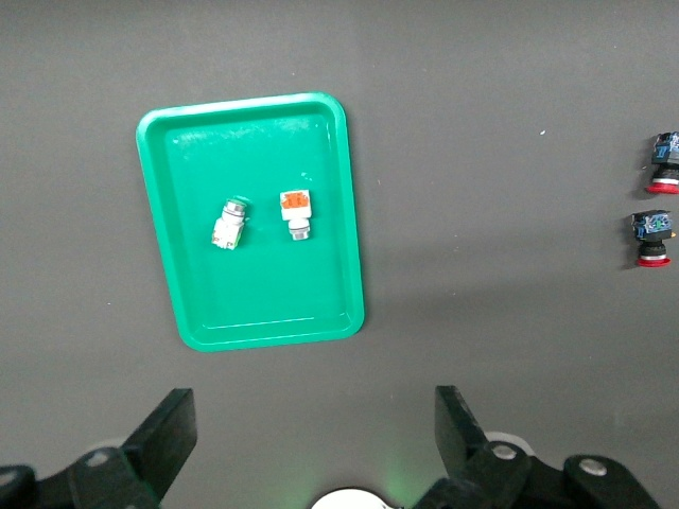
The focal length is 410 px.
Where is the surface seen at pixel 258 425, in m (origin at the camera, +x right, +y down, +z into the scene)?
(-0.135, 0.267, 0.655)

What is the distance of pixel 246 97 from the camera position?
52.7 centimetres

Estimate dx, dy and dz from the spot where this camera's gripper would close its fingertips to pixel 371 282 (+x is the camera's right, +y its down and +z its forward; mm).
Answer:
(52, -28, 431)

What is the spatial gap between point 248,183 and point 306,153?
88mm

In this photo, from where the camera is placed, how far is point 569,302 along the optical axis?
0.609 m

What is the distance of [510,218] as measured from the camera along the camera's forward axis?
57.4 cm

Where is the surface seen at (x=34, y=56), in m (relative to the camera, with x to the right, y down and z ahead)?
(-0.385, -0.253, 0.510)

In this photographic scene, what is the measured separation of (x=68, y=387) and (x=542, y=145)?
782mm

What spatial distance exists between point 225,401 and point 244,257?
23.8cm

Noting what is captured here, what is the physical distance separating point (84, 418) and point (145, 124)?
47.2 centimetres

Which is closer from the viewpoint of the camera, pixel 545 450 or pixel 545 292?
pixel 545 292

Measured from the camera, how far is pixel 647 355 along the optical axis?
24.99 inches

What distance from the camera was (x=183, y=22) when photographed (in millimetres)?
503

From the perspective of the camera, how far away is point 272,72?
520 millimetres

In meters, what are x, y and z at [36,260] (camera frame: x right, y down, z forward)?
(-0.434, 0.002, 0.578)

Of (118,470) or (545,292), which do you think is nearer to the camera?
(118,470)

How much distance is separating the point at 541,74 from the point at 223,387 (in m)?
0.631

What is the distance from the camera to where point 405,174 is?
556 mm

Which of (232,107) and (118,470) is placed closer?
(118,470)

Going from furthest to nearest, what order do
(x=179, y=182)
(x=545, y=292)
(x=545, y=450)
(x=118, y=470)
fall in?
(x=545, y=450) → (x=545, y=292) → (x=179, y=182) → (x=118, y=470)

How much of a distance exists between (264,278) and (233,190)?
0.130 m

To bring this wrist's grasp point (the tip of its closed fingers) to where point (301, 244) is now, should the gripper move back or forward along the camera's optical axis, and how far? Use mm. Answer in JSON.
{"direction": "forward", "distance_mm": 413}

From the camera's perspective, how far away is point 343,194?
0.531m

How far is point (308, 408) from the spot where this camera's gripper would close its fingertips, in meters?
0.516

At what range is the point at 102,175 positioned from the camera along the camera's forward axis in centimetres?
54.9

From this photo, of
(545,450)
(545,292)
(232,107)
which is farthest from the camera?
(545,450)

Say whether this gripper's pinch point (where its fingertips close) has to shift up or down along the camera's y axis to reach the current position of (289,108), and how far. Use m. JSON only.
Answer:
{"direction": "up", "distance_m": 0.251}
